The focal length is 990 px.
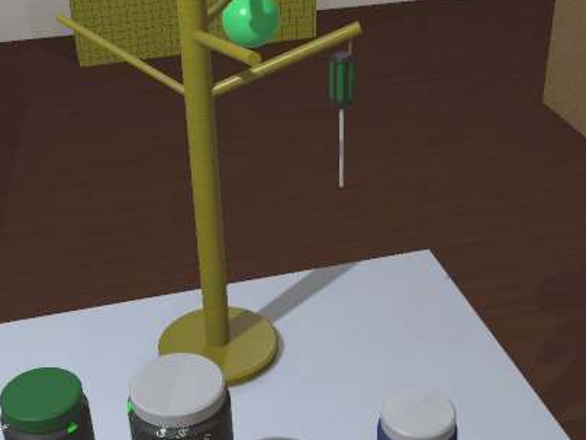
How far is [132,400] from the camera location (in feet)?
2.386

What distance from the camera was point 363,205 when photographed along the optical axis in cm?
264.0

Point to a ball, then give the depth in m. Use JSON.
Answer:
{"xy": [251, 18], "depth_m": 0.959}

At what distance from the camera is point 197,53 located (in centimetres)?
83.1

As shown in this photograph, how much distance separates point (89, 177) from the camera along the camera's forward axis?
9.210 ft

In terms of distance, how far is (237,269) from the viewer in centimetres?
238.9

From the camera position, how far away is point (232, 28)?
968 mm

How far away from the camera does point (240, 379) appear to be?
0.956 meters
